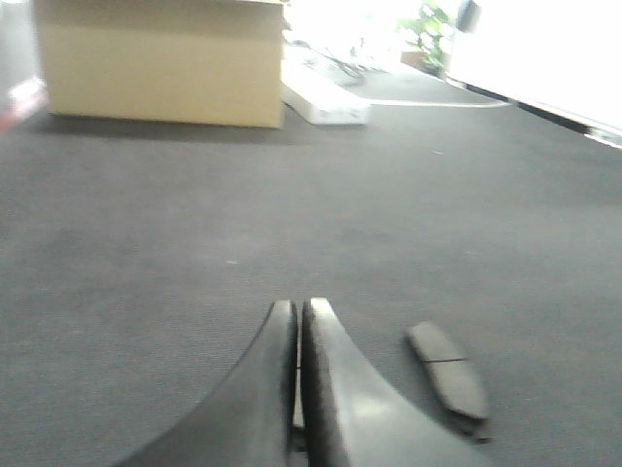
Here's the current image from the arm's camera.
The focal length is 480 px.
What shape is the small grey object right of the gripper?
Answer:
It is an elongated, flat-sided block shape.
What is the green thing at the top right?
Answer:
It looks like a leafy plant.
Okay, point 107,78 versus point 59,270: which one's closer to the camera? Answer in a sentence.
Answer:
Between point 107,78 and point 59,270, the one that comes first in depth is point 59,270.
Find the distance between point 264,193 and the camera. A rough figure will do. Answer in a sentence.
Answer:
Point 264,193 has a depth from the camera of 69 centimetres.
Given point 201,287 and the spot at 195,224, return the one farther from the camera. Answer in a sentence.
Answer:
Of the two, point 201,287 and the spot at 195,224, the farther is the spot at 195,224.
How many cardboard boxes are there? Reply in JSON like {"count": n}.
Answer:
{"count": 1}
